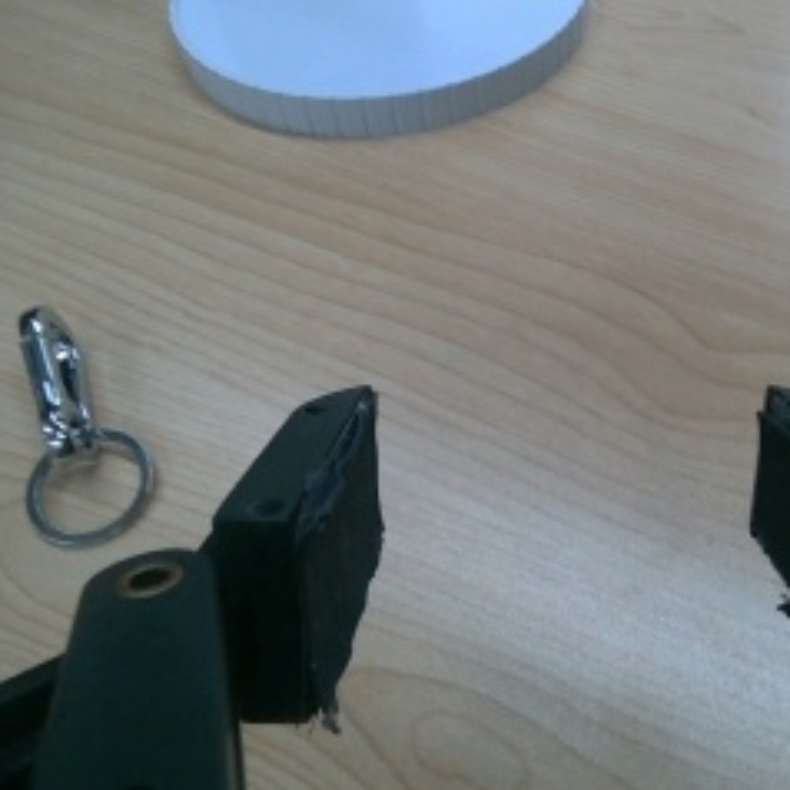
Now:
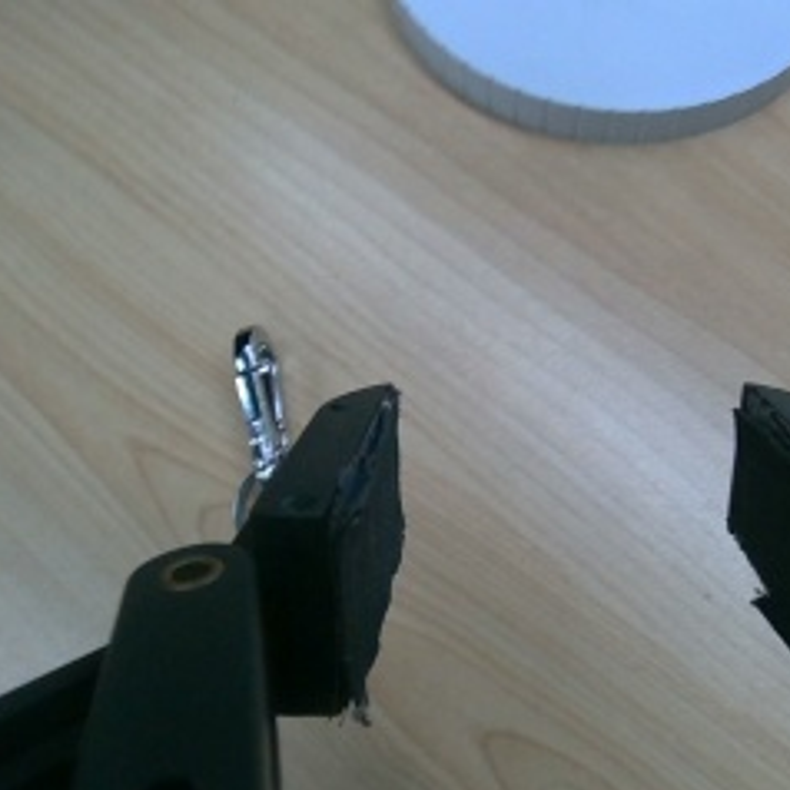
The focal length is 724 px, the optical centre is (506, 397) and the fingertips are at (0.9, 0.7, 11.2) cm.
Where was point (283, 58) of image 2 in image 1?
[92, 127]
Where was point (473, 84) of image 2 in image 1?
[265, 104]
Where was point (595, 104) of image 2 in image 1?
[375, 94]
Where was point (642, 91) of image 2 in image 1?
[411, 78]
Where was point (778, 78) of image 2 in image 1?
[545, 47]
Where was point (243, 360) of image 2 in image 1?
[31, 334]
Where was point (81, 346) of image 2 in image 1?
out of view
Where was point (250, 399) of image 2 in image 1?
[32, 365]
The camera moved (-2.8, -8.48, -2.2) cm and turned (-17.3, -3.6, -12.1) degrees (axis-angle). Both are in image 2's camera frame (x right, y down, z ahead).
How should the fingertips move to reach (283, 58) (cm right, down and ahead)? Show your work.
In image 1: (92, 127)
Lens distortion: small
Corrected for the turn = (92, 127) rotated by (17.3, 3.6, 12.1) degrees = (175, -244)
Shift in y = -244 - 58 = -302 px
Pixels from centre = -244 - 397 = -641 px
Depth = (focal length * move down - pixels from centre * move ahead) / shift = (724 * (-8.48) - (-641) * (-2.2)) / (-302) = (-6139.52 - 1410.2) / (-302) = -7549.72 / (-302) = 25.0 cm
Right of the camera = (x - centre x) * depth / focal length = (283 - 506) * 25.0 / 724 = -7.7 cm
Down from the camera = (y - centre y) * depth / focal length = (58 - 397) * 25.0 / 724 = -11.7 cm
Offset = (right, down, depth) - fingertips = (-7.7, -11.7, 25.0) - (0.9, 0.7, 11.2) = (-8.6, -12.4, 13.8) cm
Would closing now pinch that exact spot? no
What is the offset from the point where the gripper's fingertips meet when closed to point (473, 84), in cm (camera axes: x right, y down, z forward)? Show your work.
In image 1: (265, 104)
Lens distortion: small
Corrected for the turn = (265, 104) rotated by (17.3, 3.6, 12.1) degrees = (375, -238)
Shift in y = -238 - 84 = -322 px
Pixels from centre = -238 - 397 = -635 px
Depth = (focal length * move down - pixels from centre * move ahead) / shift = (724 * (-8.48) - (-635) * (-2.2)) / (-322) = (-6139.52 - 1397) / (-322) = -7536.52 / (-322) = 23.4 cm
Right of the camera = (x - centre x) * depth / focal length = (473 - 506) * 23.4 / 724 = -1.1 cm
Down from the camera = (y - centre y) * depth / focal length = (84 - 397) * 23.4 / 724 = -10.1 cm
Offset = (right, down, depth) - fingertips = (-1.1, -10.1, 23.4) - (0.9, 0.7, 11.2) = (-2.0, -10.8, 12.2) cm
Would closing now pinch that exact spot? no
